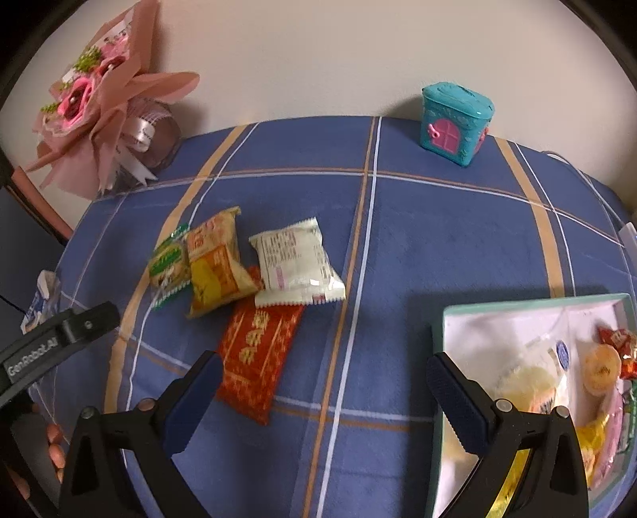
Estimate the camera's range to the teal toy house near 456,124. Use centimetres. That's 19.8 centimetres.
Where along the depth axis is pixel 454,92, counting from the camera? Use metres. Close to 0.183 metres.
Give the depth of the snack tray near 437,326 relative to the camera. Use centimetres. The camera is 15.1 centimetres from the snack tray near 437,326.
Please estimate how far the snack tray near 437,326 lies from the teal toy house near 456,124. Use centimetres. It's about 21.9 centimetres.
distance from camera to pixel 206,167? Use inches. The camera is 11.8 inches from pixel 206,167.
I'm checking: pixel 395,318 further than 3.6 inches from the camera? Yes.
